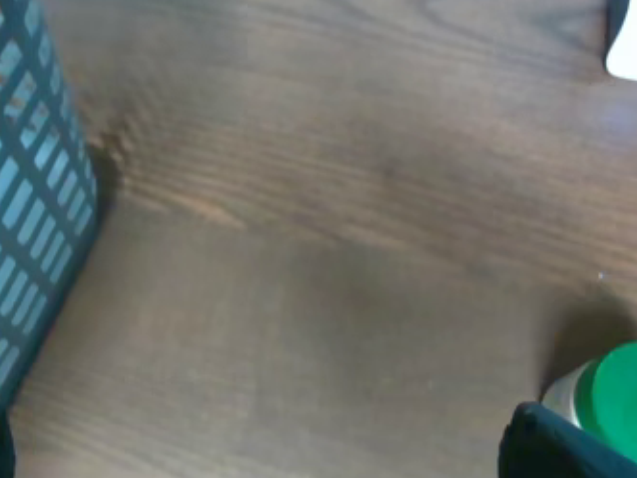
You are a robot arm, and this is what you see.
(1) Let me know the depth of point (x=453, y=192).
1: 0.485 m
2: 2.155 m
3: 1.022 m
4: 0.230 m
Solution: 1
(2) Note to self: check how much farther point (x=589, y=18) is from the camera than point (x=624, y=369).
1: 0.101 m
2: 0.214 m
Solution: 2
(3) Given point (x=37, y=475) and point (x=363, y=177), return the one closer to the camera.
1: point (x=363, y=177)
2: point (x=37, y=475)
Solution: 2
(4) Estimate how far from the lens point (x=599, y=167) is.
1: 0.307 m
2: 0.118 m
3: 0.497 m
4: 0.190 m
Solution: 3
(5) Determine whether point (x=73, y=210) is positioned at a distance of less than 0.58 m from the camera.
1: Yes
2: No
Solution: 1
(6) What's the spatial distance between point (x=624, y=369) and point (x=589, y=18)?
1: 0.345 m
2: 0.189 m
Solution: 1
